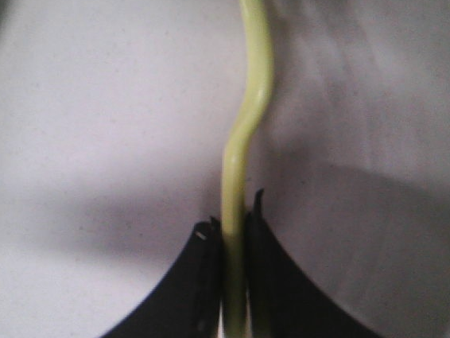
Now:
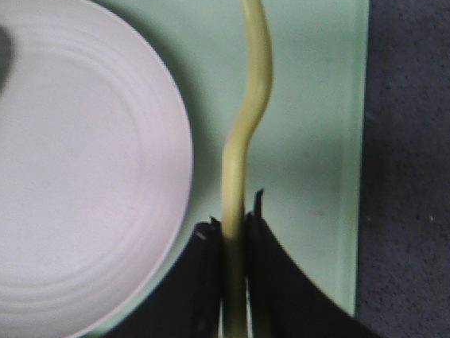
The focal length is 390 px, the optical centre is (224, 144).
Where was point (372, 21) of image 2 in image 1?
out of view
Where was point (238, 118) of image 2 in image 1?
moved
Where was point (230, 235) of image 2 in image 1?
on the gripper
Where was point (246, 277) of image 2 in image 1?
on the gripper
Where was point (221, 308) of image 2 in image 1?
on the gripper
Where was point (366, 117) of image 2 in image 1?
out of view
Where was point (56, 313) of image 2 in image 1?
out of view
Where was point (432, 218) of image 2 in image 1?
out of view
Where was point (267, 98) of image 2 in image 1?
moved
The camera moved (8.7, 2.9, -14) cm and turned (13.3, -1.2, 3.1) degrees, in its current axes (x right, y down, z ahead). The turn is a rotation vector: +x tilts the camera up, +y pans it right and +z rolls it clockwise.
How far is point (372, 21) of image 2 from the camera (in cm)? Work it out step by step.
Same point in image 1: out of view, so can't triangulate
Estimated depth ≈ 26.3 cm
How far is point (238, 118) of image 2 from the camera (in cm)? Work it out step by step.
Same point in image 1: it moved, so can't triangulate
Estimated depth ≈ 11.7 cm
